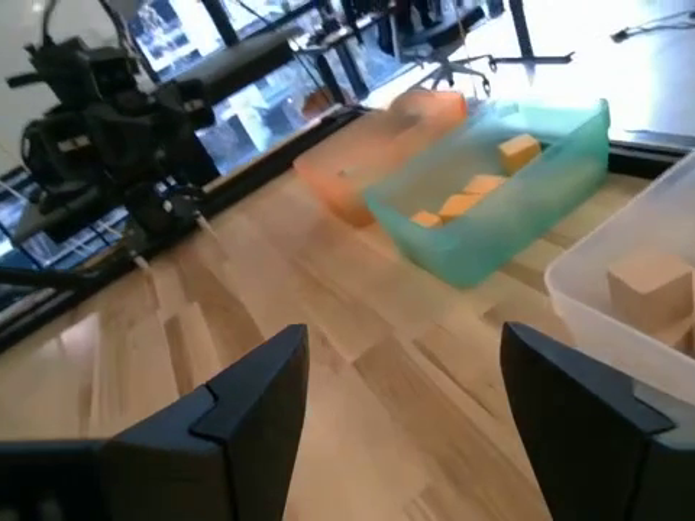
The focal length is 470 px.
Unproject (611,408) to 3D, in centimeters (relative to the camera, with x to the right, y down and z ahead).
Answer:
(3.7, 2.1, 6.4)

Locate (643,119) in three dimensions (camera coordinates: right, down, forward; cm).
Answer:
(133.9, -63.8, 205.8)

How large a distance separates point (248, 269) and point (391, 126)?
0.871 ft

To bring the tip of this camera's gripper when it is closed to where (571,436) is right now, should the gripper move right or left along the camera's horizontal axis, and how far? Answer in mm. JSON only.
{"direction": "right", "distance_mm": 22}

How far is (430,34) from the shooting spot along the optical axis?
11.379ft

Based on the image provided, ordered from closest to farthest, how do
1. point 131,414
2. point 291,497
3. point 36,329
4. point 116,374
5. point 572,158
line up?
1. point 291,497
2. point 572,158
3. point 131,414
4. point 116,374
5. point 36,329

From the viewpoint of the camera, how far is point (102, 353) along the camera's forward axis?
549 millimetres

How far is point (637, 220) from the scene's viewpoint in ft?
0.845

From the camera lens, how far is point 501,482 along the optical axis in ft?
0.781

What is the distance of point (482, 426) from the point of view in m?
0.268

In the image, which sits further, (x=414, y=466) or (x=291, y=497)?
(x=291, y=497)

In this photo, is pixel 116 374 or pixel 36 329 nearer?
pixel 116 374

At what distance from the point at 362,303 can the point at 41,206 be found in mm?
957

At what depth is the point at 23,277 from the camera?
671mm

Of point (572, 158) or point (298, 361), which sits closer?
point (298, 361)

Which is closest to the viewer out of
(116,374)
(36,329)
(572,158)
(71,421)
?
(572,158)

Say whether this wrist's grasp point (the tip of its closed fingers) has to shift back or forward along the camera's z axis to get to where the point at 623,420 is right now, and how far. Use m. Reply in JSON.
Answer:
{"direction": "back", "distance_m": 0.047}

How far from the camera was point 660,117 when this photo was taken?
200.0 centimetres

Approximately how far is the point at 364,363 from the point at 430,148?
0.216 metres

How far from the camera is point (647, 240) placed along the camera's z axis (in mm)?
265

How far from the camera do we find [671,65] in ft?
7.635

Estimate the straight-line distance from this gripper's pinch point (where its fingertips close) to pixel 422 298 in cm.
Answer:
27.6

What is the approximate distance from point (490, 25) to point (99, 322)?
12.843 feet

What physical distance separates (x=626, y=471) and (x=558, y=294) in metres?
0.177

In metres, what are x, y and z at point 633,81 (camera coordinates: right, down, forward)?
(1.489, -0.931, 2.371)

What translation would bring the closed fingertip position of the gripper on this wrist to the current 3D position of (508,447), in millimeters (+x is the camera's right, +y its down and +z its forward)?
(73, 83, 142)

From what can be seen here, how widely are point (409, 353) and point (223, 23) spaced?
150.4 centimetres
